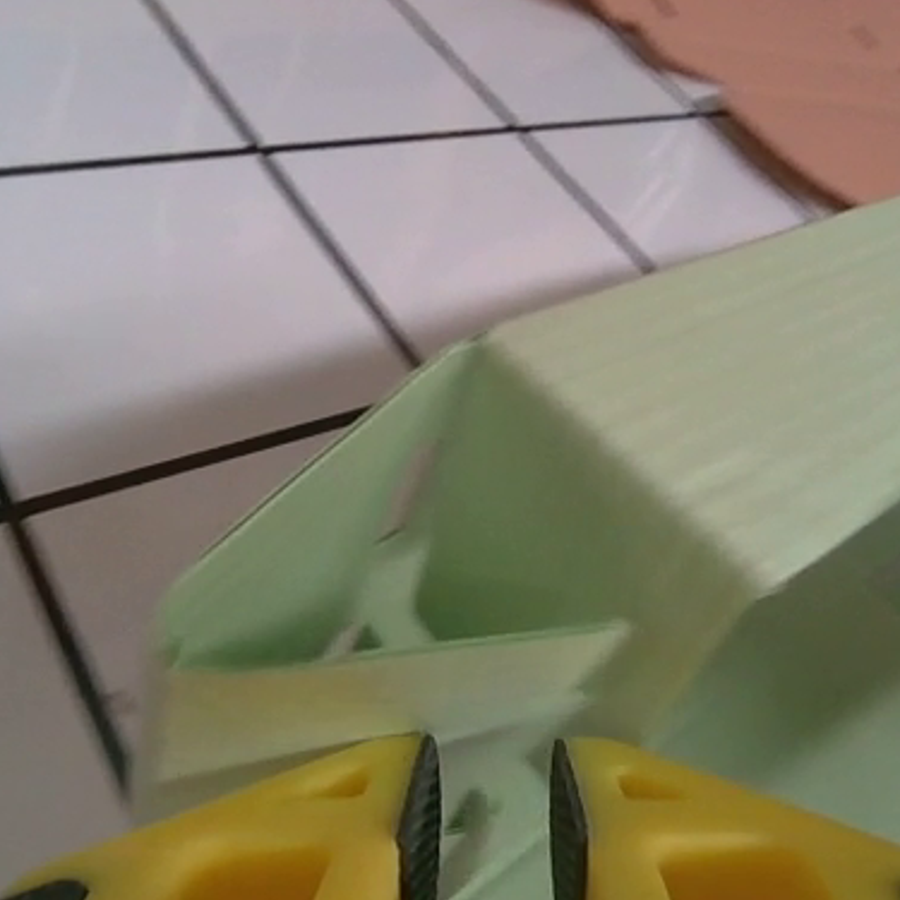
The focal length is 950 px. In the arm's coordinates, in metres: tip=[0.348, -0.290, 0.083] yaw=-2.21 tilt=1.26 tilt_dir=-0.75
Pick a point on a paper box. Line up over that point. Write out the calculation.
Paper box: at (618, 519)
Going straight down, the gripper lands at: (497, 780)
Offset right in the picture ≈ 0.002 m
Offset up in the picture ≈ 0.013 m
Picture right, in the arm's axes = (cos(yaw), sin(yaw)) = (cos(-2.21), sin(-2.21)) = (-0.597, -0.803)
Picture up, in the arm's axes = (-sin(yaw), cos(yaw)) = (0.803, -0.597)
Move = offset right * picture right + offset up * picture up = 0.002 * (-0.597, -0.803) + 0.013 * (0.803, -0.597) = (0.009, -0.009) m
New position = tip + move = (0.348, -0.290) + (0.009, -0.009) = (0.357, -0.299) m
Length of the move = sqrt(0.009^2 + (-0.009)^2) = 0.013 m
Lined up before moving (within 0.02 m)? 0.013 < 0.02, so yes
